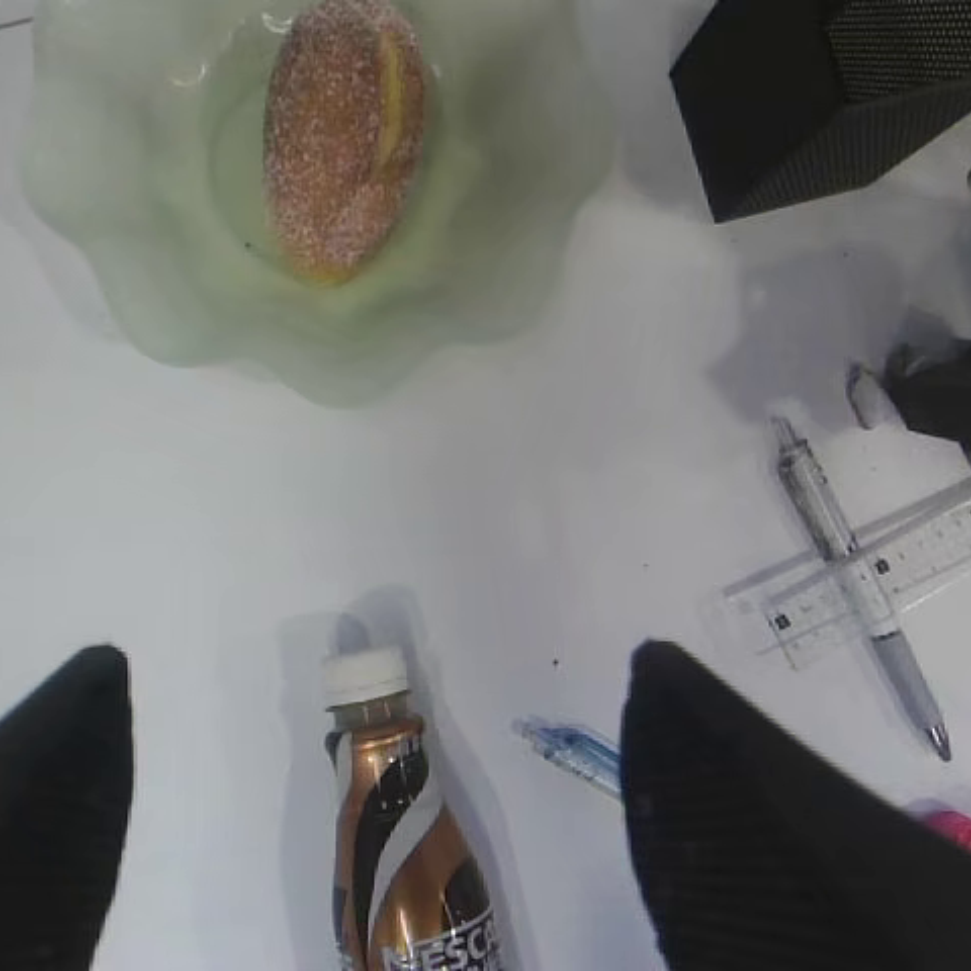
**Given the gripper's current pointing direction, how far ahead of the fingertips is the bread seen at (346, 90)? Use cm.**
It's 28.2 cm.

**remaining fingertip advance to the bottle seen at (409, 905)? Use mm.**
Close to 159 mm.

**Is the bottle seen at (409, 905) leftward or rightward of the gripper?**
From what I can see, right.

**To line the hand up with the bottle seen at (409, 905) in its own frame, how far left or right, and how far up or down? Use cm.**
Go 1.4 cm right and 19.1 cm down.

